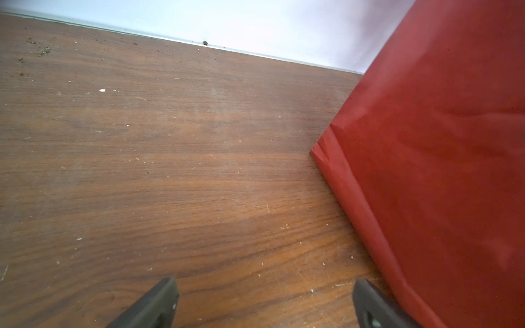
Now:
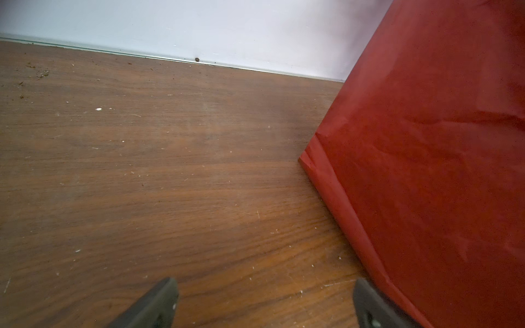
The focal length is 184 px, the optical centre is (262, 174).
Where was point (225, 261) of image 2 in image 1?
[234, 256]
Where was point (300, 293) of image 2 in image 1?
[311, 292]
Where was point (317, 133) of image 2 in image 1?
[332, 124]
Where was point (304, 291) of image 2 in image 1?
[315, 290]
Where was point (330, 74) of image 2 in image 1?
[343, 64]
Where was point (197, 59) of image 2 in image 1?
[205, 42]
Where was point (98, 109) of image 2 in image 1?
[102, 90]
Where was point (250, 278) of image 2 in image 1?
[259, 274]
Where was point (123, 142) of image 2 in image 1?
[128, 126]
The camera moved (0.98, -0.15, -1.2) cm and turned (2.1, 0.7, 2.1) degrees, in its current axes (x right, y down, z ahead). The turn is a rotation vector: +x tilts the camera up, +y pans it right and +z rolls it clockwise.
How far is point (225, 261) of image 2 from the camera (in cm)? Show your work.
Match in image 1: (234, 256)
Lens distortion: small, but non-square pixels can throw off triangulation
Estimated depth ≈ 17.7 cm
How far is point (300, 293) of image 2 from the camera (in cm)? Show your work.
Match in image 1: (311, 292)
Lens distortion: small, but non-square pixels can throw off triangulation
Estimated depth ≈ 18.0 cm
